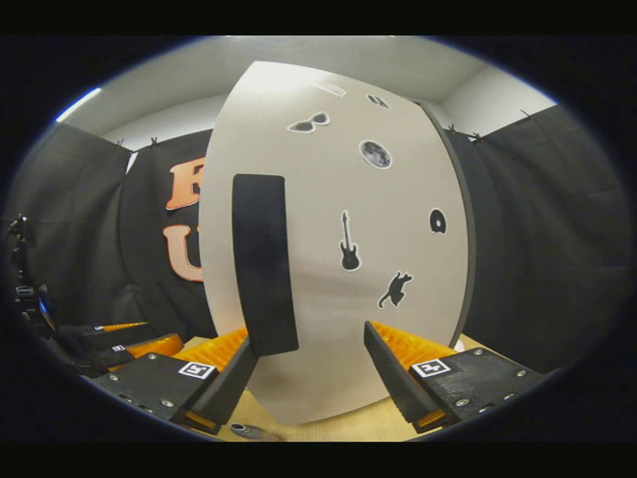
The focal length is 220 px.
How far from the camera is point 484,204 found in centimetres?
83.1

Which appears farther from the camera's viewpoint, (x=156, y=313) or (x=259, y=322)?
(x=156, y=313)

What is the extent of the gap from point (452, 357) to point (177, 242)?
974mm

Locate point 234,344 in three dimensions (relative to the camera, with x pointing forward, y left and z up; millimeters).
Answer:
(108, 51, -73)

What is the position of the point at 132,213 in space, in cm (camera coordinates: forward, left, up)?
(77.0, 96.6, 16.1)

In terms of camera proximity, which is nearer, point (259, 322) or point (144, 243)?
point (259, 322)

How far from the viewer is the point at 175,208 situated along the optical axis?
30.87 inches

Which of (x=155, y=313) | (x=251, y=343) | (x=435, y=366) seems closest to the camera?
(x=435, y=366)

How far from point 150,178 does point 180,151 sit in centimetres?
23.3

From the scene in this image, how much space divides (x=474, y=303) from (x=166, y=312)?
59.02 inches

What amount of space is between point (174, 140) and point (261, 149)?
3.935 feet

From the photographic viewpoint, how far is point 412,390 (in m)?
0.056

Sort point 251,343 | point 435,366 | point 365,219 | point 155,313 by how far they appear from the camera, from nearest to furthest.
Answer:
point 435,366, point 251,343, point 365,219, point 155,313

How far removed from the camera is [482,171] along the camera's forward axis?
867 millimetres

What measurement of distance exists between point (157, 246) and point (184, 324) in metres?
0.435

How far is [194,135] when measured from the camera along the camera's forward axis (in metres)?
0.880

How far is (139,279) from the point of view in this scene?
74.5 centimetres

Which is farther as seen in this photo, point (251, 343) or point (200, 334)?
point (200, 334)

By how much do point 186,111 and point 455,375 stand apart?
283.9cm

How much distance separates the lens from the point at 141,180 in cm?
80.0

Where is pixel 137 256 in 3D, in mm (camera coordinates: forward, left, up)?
(755, 894, -91)

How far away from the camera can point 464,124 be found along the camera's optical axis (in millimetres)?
1595

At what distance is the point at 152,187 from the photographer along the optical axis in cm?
80.0
